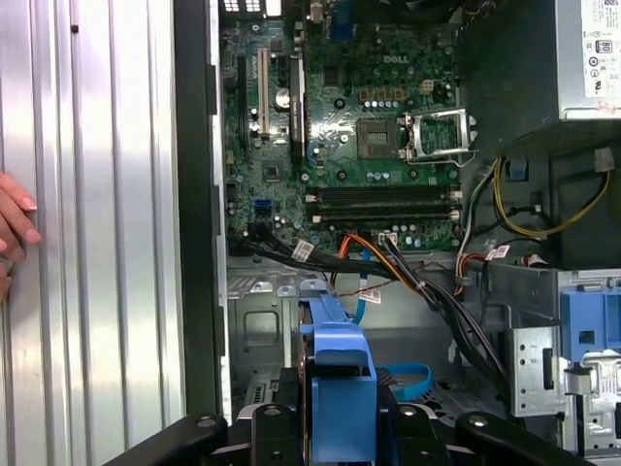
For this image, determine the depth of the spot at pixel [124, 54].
0.41 m.
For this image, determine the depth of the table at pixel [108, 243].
0.41 m.
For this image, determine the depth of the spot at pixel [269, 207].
0.39 m.
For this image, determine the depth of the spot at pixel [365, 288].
0.36 m.
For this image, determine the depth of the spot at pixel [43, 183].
0.40 m.
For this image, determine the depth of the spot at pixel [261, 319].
0.41 m.
